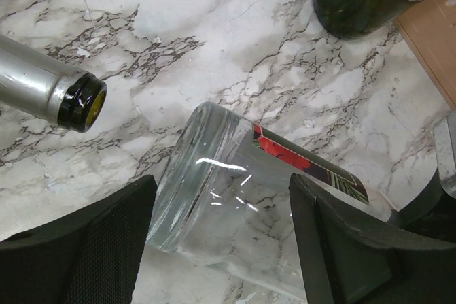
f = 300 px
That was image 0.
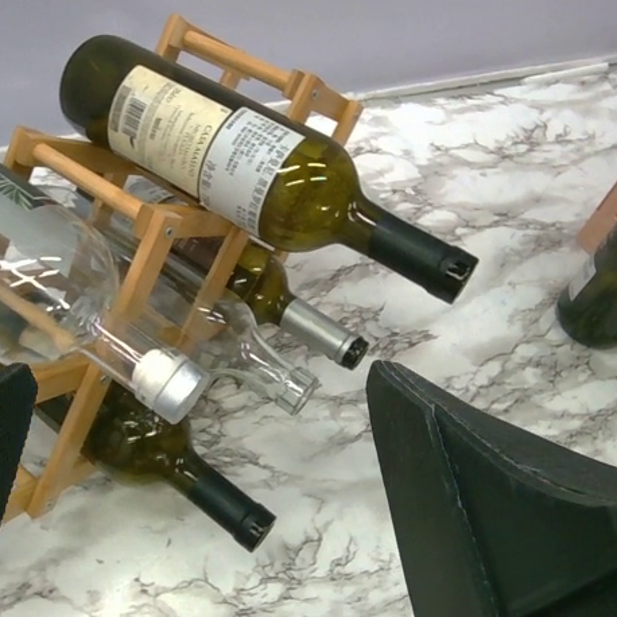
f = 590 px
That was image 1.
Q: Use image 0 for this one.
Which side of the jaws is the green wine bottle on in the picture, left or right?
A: right
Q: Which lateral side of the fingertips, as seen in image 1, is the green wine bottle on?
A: left
